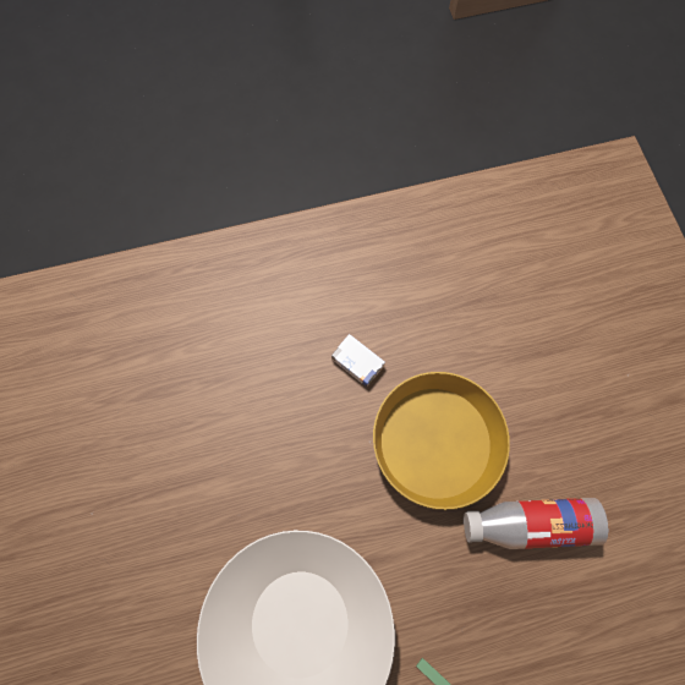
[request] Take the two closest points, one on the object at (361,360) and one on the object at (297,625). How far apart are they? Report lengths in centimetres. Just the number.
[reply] 17.3
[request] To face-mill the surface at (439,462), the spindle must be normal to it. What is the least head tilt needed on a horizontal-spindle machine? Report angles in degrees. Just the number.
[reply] 90
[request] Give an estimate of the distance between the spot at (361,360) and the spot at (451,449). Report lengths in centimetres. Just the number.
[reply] 14.4
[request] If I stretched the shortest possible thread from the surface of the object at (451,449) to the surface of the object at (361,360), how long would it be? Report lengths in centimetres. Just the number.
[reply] 3.1
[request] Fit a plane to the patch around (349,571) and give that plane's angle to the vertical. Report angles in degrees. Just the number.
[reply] 39
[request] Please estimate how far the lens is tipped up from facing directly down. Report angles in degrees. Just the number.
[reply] 17
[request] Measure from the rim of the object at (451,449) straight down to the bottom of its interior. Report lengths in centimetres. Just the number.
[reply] 3.7
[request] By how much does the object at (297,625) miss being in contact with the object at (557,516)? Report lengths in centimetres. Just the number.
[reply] 10.4
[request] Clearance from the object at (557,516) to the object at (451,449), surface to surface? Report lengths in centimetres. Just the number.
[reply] 0.9
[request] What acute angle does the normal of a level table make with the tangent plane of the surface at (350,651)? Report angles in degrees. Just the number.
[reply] 40
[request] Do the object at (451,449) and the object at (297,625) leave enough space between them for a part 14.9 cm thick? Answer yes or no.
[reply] no
